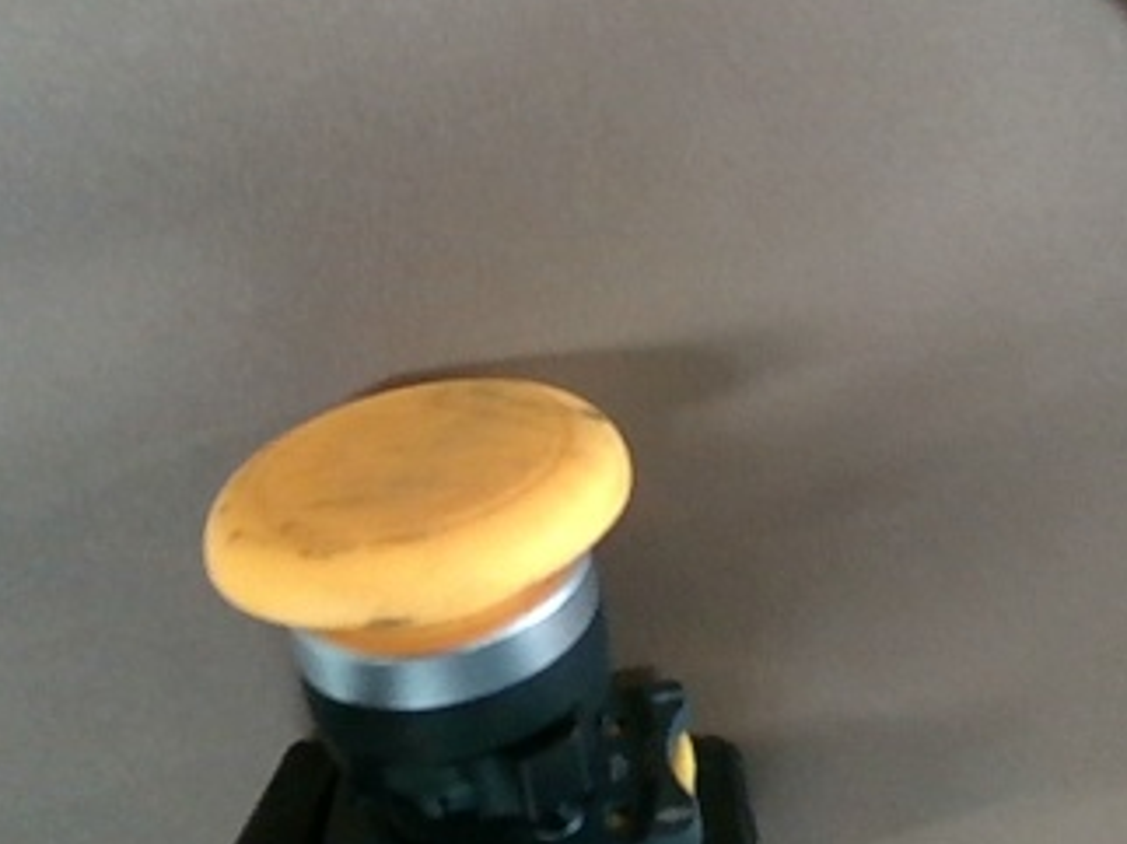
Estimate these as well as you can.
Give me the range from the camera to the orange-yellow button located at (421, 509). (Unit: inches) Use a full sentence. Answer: Relative to the camera, the orange-yellow button located at (421, 509) sits at a depth of 4.5in.
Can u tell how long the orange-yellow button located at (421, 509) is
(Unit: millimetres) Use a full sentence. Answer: Along its longest axis, the orange-yellow button located at (421, 509) measures 36mm.
